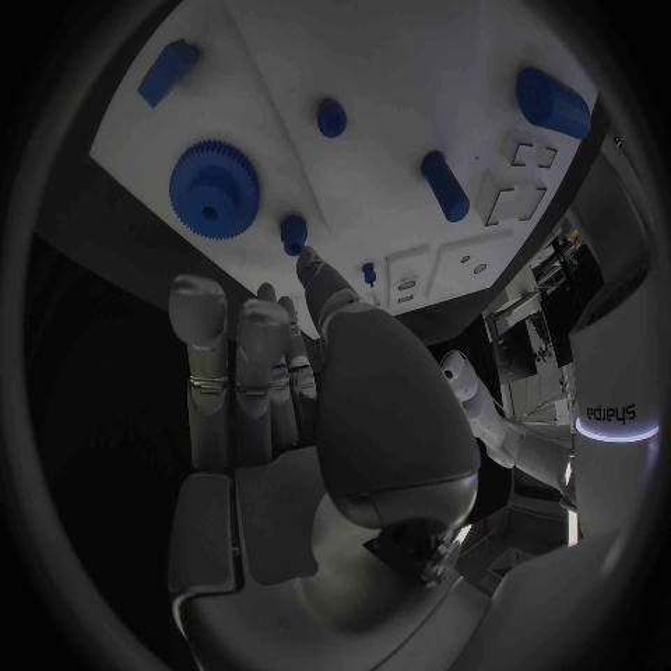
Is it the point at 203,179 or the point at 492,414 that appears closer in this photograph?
the point at 203,179

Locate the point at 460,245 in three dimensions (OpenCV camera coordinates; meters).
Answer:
(0.152, -0.083, 0.179)

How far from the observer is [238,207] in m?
0.102

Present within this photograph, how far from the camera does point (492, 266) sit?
22.1cm

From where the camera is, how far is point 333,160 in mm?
92

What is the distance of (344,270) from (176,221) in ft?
0.555

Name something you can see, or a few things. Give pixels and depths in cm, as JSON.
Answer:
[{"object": "gear", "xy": [211, 186], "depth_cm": 8.0}]

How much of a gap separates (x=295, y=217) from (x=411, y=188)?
8.9 cm

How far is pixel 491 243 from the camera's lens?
174mm

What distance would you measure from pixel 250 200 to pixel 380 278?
17.4cm

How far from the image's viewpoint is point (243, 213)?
0.111m

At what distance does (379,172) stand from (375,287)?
153 millimetres

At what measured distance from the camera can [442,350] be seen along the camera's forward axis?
124.1 centimetres

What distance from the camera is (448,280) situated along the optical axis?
0.243 metres

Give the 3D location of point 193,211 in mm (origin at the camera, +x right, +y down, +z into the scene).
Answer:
(-86, -62, 90)

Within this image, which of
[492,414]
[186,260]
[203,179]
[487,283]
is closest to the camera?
[203,179]

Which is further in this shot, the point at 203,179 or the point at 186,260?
the point at 186,260

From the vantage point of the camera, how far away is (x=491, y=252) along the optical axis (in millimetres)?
188
